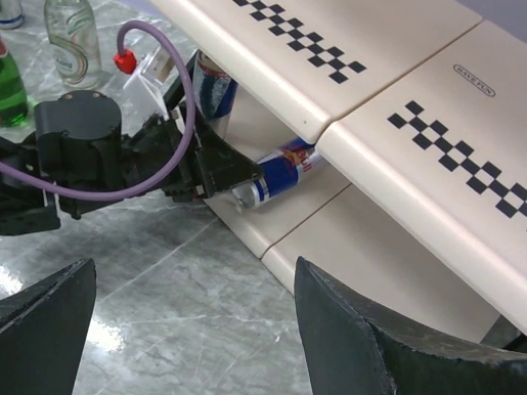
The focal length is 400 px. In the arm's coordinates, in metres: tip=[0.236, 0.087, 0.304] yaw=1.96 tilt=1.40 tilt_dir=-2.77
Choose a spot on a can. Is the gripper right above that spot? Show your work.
Can: at (292, 162)
Spot straight below the gripper: (180, 385)
Gap right in the picture ≈ 0.125 m
Gap up in the picture ≈ 0.244 m
Picture right, in the arm's axes = (cos(yaw), sin(yaw)) = (cos(1.96), sin(1.96)) = (-0.379, 0.925)
Picture up, in the arm's axes = (-sin(yaw), cos(yaw)) = (-0.925, -0.379)
Move = gap right × picture right + gap up × picture up = 0.125 × (-0.379, 0.925) + 0.244 × (-0.925, -0.379) = (-0.273, 0.023) m
Target = tip + move = (0.236, 0.087) + (-0.273, 0.023) = (-0.037, 0.110) m
Distance to move = √((-0.273)² + 0.023²) = 0.274 m
Lined up (within 0.02 m)? 0.274 ≥ 0.02, so no
